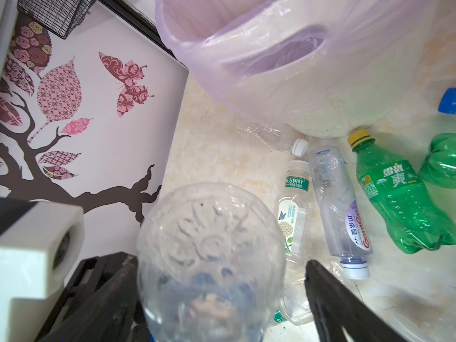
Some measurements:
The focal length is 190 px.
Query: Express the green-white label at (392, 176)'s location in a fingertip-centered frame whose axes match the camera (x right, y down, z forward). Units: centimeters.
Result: 22.1, -3.4, 15.0
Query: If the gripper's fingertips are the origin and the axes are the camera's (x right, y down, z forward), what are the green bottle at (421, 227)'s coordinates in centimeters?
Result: 23.3, 2.0, 12.7
